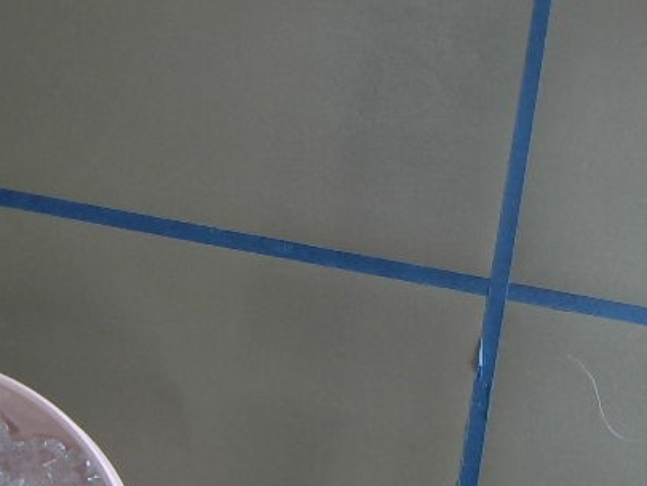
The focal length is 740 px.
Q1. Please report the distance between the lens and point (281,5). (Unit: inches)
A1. It's about 17.8in away.

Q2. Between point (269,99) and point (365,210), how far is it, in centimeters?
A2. roughly 8.6cm

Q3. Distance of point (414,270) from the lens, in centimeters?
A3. Roughly 40.7cm.

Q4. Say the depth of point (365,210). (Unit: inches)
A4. I'd say 16.4in.

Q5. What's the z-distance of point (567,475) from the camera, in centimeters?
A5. About 37.5cm from the camera.

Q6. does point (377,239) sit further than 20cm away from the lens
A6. Yes.

